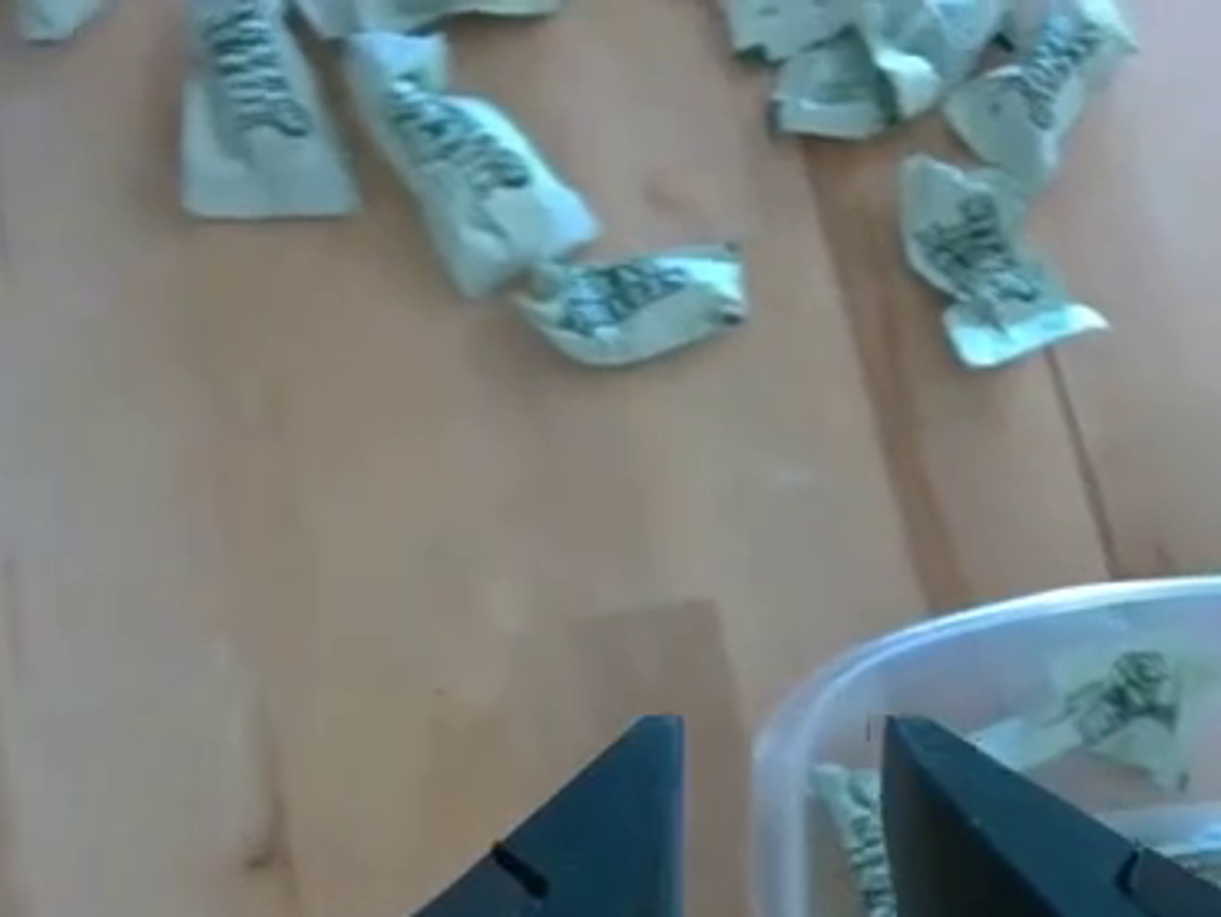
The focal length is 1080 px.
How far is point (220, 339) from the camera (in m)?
0.21
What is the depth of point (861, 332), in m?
0.23
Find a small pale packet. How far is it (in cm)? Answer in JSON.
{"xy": [633, 309], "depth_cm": 21.9}
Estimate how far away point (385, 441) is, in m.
0.21
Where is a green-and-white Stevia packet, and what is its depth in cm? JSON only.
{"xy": [1017, 110], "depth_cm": 24.1}
